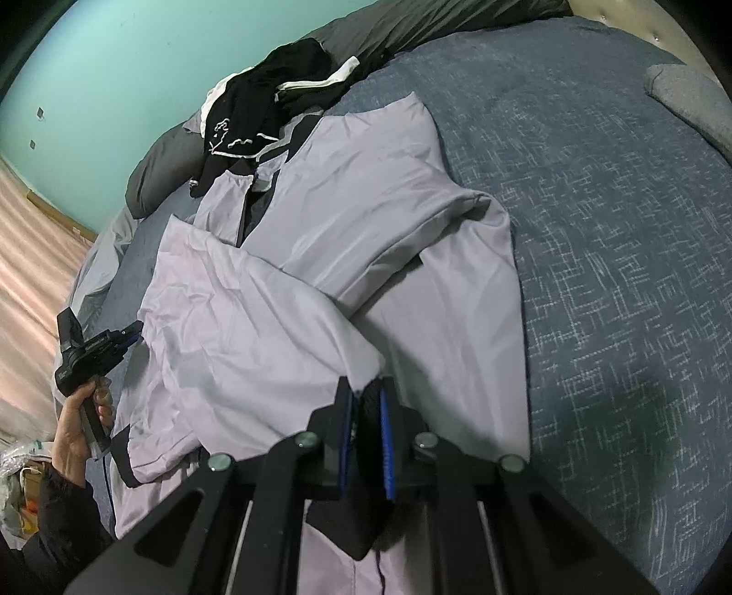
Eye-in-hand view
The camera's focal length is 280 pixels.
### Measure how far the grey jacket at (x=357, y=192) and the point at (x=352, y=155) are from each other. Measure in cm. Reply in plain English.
The distance of the grey jacket at (x=357, y=192) from the point at (x=352, y=155) is about 7.5 cm.

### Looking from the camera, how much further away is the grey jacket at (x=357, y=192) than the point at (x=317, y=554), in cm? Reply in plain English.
The depth gap between the point at (x=317, y=554) and the farther grey jacket at (x=357, y=192) is 10.3 cm.

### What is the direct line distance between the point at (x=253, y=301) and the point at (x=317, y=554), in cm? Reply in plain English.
Measured in 3D, the distance from the point at (x=253, y=301) to the point at (x=317, y=554) is 18.0 cm.

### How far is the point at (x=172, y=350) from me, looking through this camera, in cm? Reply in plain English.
The image puts the point at (x=172, y=350) at a depth of 24.5 cm.

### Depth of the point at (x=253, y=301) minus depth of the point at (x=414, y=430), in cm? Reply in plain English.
In this image, the point at (x=253, y=301) is behind the point at (x=414, y=430) by roughly 11.8 cm.

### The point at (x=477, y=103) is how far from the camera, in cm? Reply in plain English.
The point at (x=477, y=103) appears at a camera distance of 25.5 cm.

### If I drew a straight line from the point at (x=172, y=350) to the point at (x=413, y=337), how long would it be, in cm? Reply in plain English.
The segment joining the point at (x=172, y=350) and the point at (x=413, y=337) has a length of 24.8 cm.

